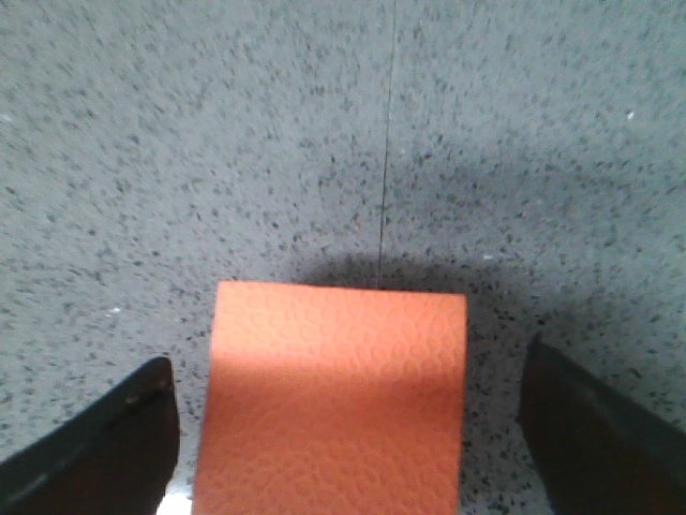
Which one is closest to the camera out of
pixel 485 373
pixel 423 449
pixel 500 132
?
pixel 423 449

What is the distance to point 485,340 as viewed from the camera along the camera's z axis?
0.600ft

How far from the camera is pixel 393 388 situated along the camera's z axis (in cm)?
11.5

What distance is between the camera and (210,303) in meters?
0.190

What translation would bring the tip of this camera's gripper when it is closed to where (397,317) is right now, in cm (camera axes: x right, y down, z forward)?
(1.0, -1.6, 0.2)

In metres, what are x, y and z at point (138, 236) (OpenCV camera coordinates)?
(-0.075, -0.003, 0.198)

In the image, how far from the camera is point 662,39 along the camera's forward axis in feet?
0.684

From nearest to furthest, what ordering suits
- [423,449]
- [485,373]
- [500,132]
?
[423,449] < [485,373] < [500,132]

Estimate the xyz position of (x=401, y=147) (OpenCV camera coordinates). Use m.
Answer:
(0.024, -0.037, 0.202)

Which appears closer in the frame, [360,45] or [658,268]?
[658,268]

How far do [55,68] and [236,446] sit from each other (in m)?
0.182

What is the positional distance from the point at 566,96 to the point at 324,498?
0.170 meters

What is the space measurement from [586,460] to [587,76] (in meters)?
0.164

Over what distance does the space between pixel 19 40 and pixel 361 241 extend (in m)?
0.167

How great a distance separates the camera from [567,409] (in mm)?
95

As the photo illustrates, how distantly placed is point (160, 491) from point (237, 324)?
0.117 ft

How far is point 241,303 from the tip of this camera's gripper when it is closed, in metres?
0.031

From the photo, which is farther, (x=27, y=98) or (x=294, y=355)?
(x=27, y=98)

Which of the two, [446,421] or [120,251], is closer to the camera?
[446,421]

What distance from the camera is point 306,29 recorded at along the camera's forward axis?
0.711 feet

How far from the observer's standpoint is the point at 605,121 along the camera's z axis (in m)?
0.201

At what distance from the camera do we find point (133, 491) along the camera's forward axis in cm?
9.3

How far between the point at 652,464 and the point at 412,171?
5.57 inches

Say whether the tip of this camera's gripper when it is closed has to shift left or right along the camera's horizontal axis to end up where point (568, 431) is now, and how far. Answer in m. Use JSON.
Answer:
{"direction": "right", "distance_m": 0.038}

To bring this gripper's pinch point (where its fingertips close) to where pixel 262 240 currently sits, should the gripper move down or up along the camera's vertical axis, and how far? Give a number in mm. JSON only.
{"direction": "up", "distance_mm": 33}

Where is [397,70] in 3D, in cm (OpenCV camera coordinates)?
(2.3, -6.9, 21.0)

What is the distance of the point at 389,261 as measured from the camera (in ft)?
0.627
